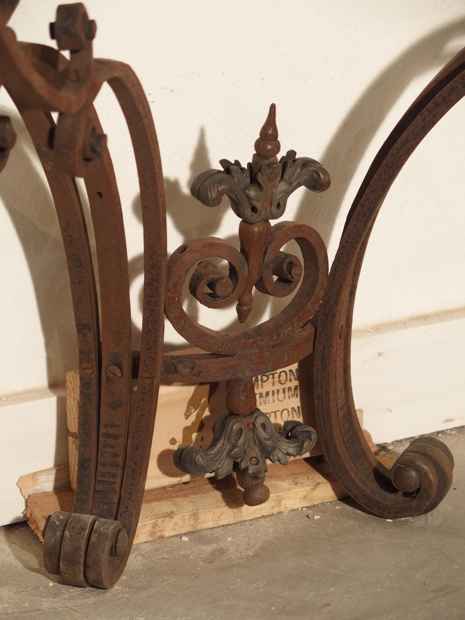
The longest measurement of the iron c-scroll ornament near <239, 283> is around 35.3 cm.
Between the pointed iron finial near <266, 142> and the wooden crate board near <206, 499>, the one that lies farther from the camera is the wooden crate board.
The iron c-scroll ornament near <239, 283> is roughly 13.2 cm across.
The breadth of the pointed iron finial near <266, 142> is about 2.1 cm.
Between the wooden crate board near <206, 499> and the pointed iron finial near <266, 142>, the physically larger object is the wooden crate board.
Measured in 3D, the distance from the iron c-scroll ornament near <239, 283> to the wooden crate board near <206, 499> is 24.7 cm.
